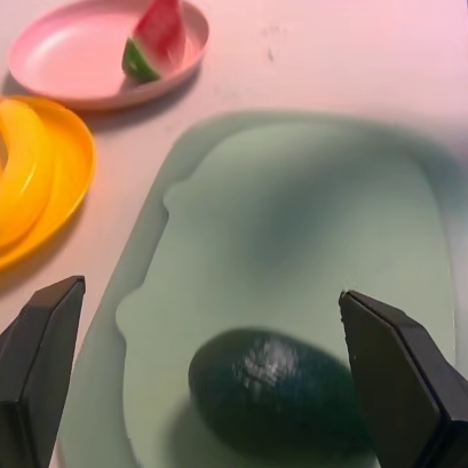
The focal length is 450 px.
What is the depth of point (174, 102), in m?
0.396
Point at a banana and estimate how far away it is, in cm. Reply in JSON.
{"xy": [13, 207], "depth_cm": 30.6}
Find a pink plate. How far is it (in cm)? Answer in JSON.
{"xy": [66, 55], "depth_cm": 44.6}
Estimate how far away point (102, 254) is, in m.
0.305
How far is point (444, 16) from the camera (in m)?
0.426
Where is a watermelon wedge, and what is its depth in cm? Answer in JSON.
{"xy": [156, 44], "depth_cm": 39.1}
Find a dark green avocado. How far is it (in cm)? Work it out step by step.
Position in the image: (270, 393)
Opposite edges: (275, 333), (283, 459)
Size in the image = √((283 − 275)² + (459 − 333)²) = 126 px
True size ≈ 5.2 cm
Distance = focal length × true size ÷ size in the image = 450 × 5.2 ÷ 126 = 18.6 cm
